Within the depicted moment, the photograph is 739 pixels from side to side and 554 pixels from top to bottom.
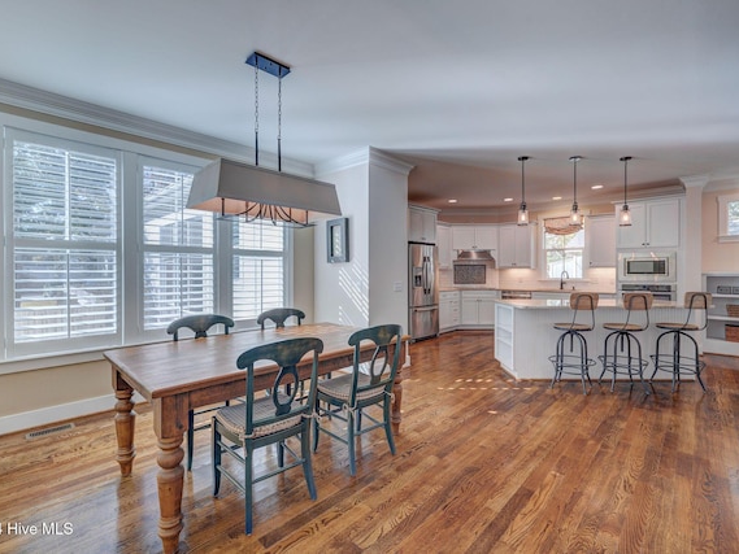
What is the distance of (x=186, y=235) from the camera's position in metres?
3.92

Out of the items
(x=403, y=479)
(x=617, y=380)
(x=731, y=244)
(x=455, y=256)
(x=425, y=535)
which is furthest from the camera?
(x=455, y=256)

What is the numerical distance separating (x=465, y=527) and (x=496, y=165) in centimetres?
439

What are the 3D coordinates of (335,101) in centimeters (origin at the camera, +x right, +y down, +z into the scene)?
(-29, -149, 319)

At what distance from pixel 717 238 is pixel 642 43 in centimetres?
508

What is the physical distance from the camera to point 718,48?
2.38m

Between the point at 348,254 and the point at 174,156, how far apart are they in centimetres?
214

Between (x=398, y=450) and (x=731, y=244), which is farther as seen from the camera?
(x=731, y=244)

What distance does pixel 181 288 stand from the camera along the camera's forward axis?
12.8 ft

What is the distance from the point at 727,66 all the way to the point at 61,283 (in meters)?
5.35

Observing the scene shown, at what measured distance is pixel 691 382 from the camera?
429 centimetres

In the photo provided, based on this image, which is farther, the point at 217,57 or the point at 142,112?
the point at 142,112

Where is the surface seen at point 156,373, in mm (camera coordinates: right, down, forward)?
(-1124, 507, 1979)

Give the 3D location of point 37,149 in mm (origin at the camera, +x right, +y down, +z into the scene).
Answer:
(-2728, -1045, 3079)

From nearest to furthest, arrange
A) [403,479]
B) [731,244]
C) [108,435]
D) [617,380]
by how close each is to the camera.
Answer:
[403,479], [108,435], [617,380], [731,244]

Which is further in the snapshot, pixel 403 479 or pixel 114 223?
pixel 114 223

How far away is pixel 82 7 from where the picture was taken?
204 cm

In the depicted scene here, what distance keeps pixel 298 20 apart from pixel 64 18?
4.39ft

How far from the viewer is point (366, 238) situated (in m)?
4.43

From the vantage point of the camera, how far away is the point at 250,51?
2.45 meters

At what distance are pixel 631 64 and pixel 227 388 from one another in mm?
3338

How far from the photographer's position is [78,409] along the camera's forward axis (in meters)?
3.30

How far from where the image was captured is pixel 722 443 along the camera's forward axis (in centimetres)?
279
